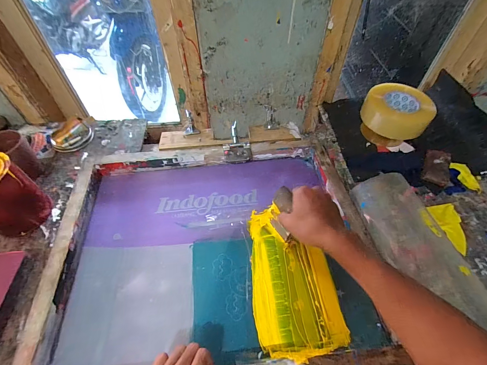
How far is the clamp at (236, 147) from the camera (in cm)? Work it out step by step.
Edges: (235, 120), (235, 162)
Physical size ≈ 9.9 cm
Size in pixels = 162 - 120 = 42 px
Focal length ≈ 260 px
Distance from the camera = focal length · physical size / size in pixels = 260 · 9.9 / 42 = 61.3 cm
